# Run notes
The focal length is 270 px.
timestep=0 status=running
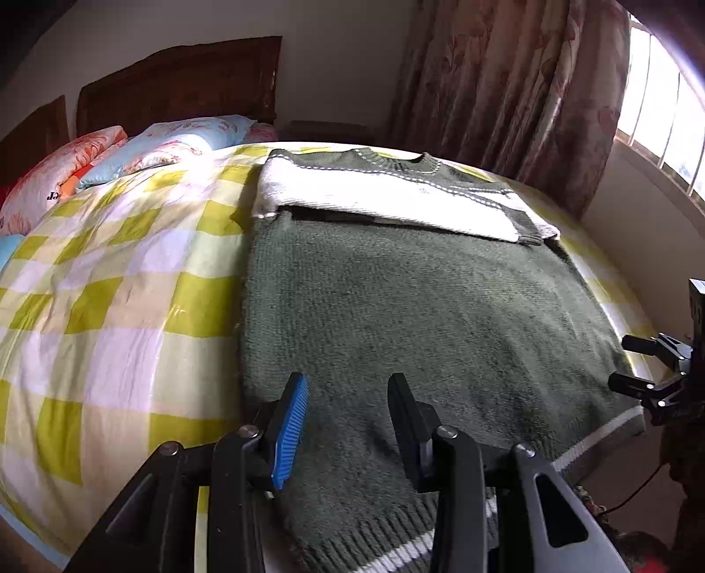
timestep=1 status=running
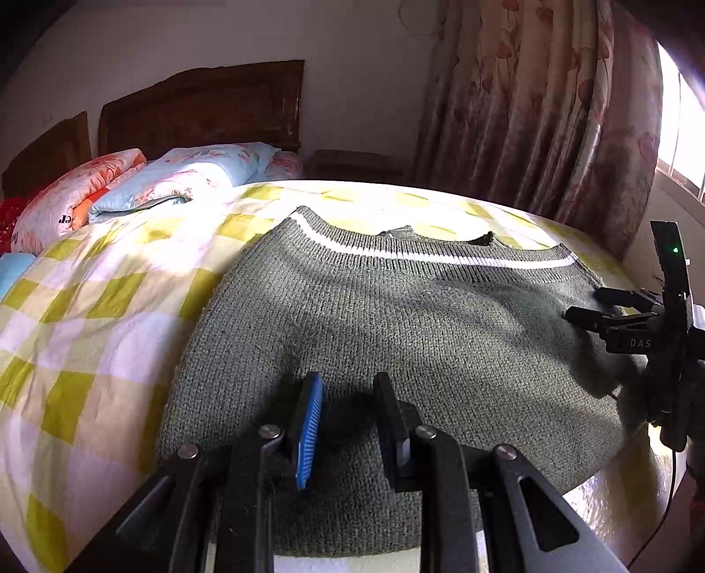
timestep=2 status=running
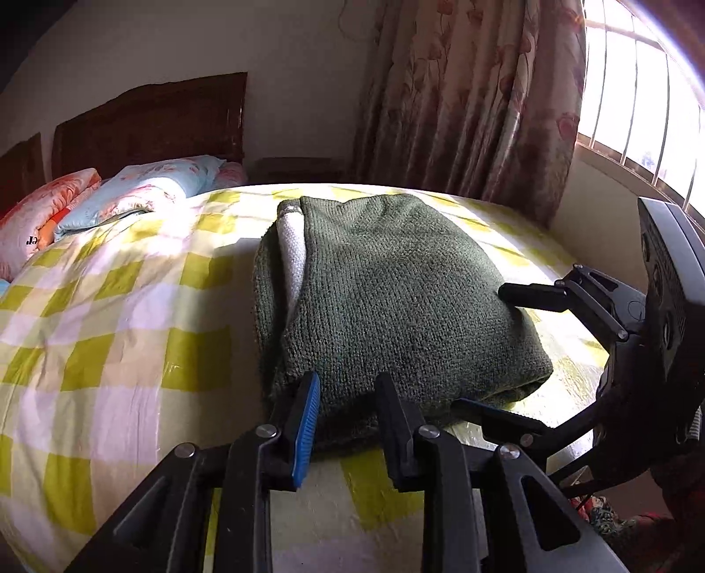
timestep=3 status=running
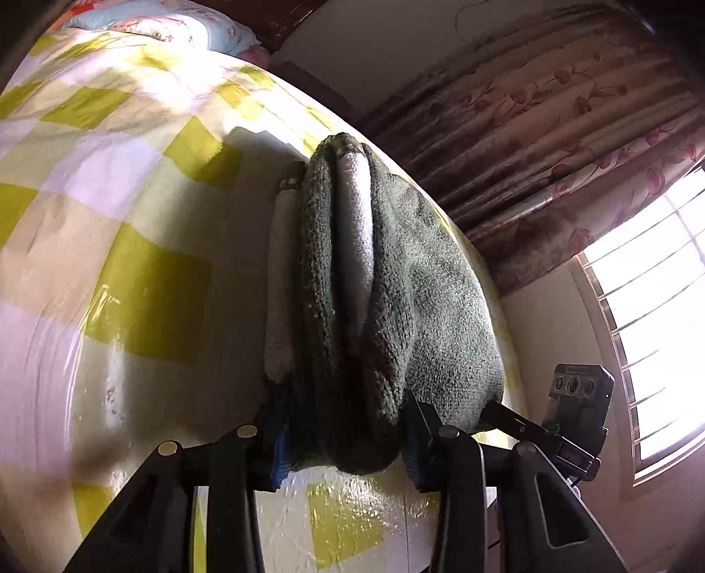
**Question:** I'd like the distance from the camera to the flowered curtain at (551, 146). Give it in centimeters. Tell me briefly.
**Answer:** Looks like 56.3 cm.

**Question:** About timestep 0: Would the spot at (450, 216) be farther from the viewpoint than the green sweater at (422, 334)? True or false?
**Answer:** True.

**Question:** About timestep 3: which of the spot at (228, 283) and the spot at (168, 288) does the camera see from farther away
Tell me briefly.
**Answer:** The spot at (228, 283) is more distant.

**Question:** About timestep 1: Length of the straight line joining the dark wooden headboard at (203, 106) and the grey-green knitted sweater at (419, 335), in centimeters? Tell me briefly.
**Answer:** Best guess: 181.9 cm.

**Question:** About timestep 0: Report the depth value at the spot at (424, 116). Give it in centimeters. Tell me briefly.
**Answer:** I'd estimate 109.8 cm.

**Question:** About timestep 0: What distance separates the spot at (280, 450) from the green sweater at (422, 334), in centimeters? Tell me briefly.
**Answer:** Just about 12.1 cm.

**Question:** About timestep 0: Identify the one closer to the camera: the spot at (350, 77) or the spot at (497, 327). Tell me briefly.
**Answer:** The spot at (497, 327), it seems.

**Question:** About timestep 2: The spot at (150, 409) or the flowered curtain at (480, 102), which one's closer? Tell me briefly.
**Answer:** It's the spot at (150, 409).

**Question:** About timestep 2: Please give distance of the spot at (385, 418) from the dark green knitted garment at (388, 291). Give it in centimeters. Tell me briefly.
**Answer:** Roughly 9.4 cm in a straight line.

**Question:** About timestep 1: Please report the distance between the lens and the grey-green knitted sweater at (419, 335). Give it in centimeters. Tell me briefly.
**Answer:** Around 15.1 cm.

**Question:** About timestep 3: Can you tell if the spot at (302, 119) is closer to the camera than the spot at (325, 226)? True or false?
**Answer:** False.

